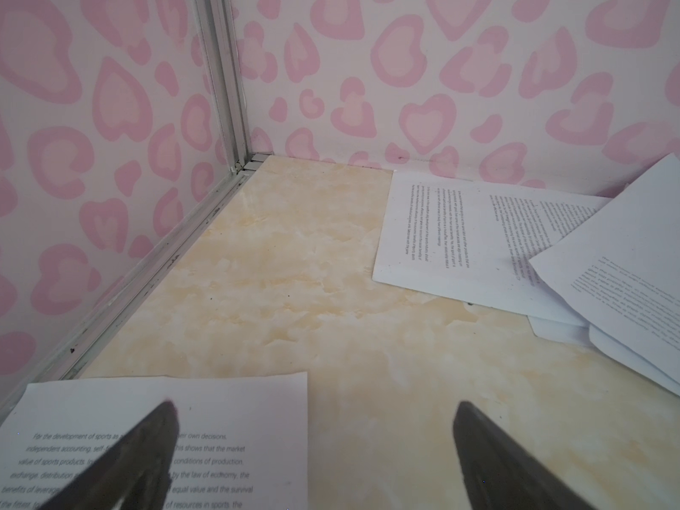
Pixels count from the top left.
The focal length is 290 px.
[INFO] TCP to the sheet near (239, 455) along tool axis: 4.3 centimetres
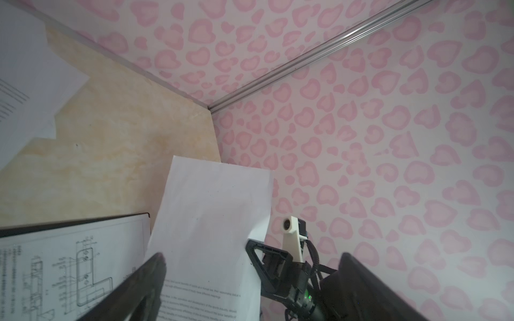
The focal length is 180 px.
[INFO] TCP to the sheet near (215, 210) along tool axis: 19.4 centimetres
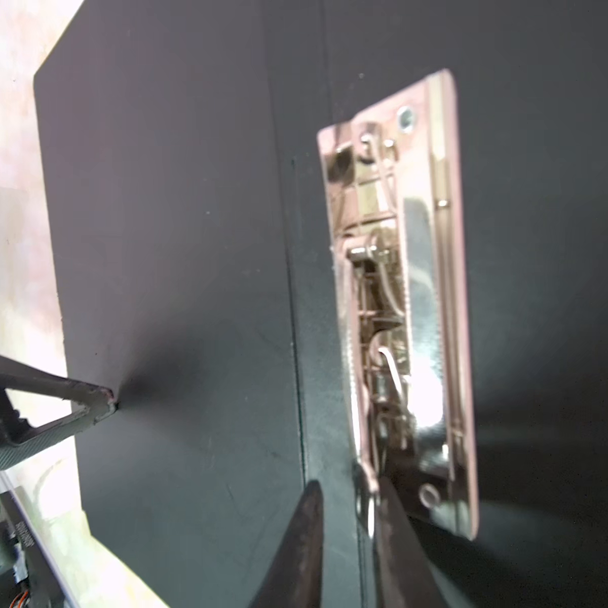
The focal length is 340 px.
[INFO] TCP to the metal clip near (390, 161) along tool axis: 2.8 centimetres
